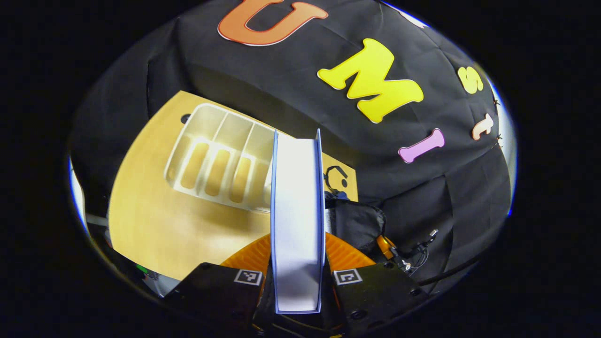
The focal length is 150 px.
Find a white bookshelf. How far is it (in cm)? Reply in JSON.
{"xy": [221, 157], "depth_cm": 44.9}
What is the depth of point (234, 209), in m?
0.425
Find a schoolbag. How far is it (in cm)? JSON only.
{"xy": [357, 218], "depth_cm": 51.8}
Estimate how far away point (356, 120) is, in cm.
53.2
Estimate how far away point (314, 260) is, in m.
0.093
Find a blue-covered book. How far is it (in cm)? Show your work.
Position in the image: (297, 206)
Edges: (270, 223), (324, 221)
Size in the image = √((324 - 270)² + (223 - 221)²) = 54 px
Physical size ≈ 4.0 cm
Depth = focal length · physical size / size in the image = 150 · 4.0 / 54 = 11.1 cm
